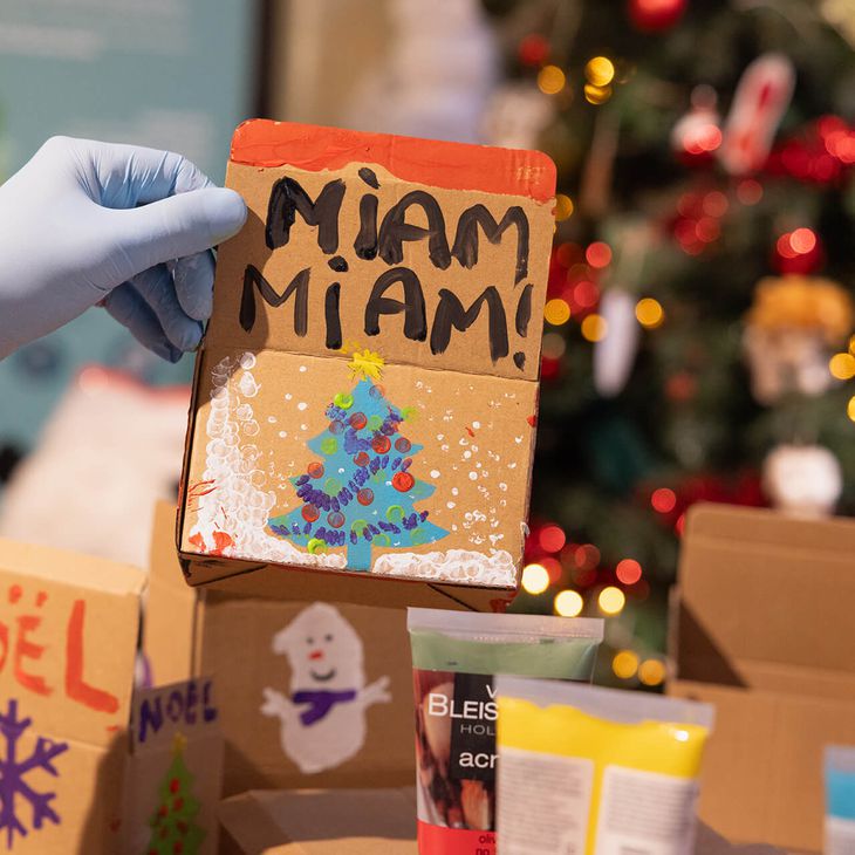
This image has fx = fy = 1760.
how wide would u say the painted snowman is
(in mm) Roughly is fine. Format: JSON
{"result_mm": 67}
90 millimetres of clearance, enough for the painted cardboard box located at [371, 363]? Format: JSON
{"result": false}
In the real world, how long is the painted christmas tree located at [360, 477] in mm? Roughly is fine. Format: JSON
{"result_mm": 97}
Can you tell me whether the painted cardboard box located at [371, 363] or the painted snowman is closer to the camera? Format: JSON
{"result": "painted cardboard box"}
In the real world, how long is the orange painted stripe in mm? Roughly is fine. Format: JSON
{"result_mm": 148}
